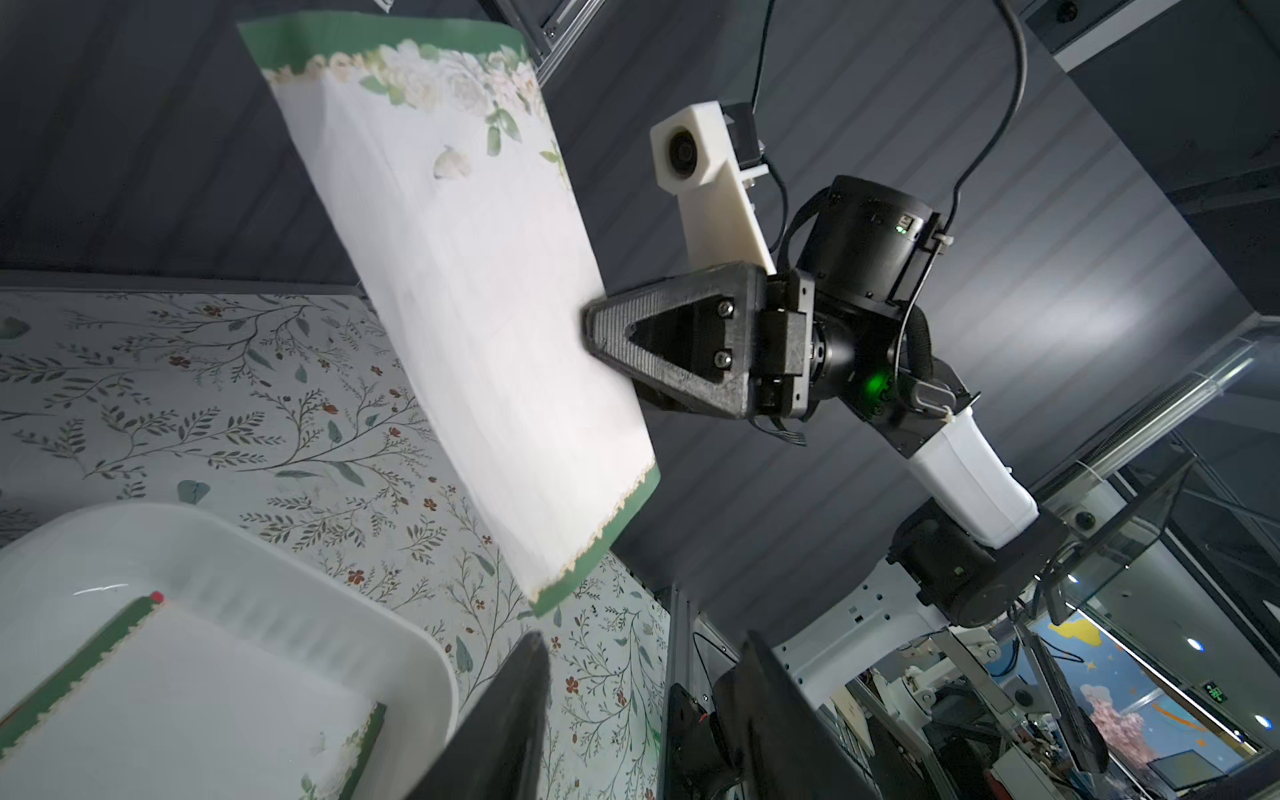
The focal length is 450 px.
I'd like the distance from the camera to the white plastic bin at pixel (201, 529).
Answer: 27.9 cm
